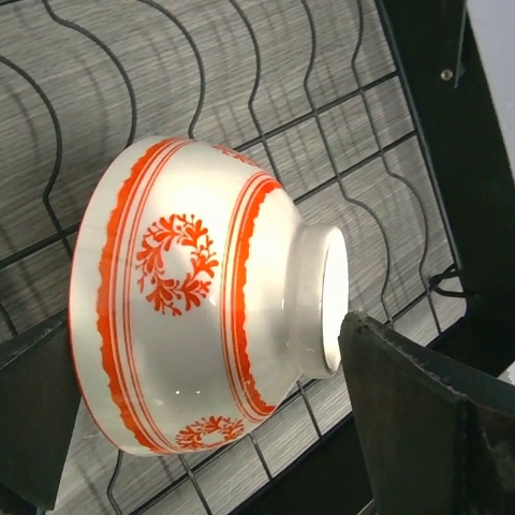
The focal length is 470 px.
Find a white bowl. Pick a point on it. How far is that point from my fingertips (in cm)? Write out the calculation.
Where the fingertips would meet: at (214, 319), depth ≈ 14.9 cm
White bowl: at (208, 292), depth ≈ 11.7 cm
Forward = object depth - fingertip depth = 11.7 - 14.9 = -3.2 cm
Right of the fingertips ≈ -0.1 cm
Down from the fingertips ≈ -1.1 cm
Straight-line distance = √(forward² + right² + down²) = √((-3.2)² + (-0.1)² + (-1.1)²) = 3.4 cm
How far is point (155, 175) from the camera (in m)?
0.12
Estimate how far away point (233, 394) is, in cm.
12.3
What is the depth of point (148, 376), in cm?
12.1
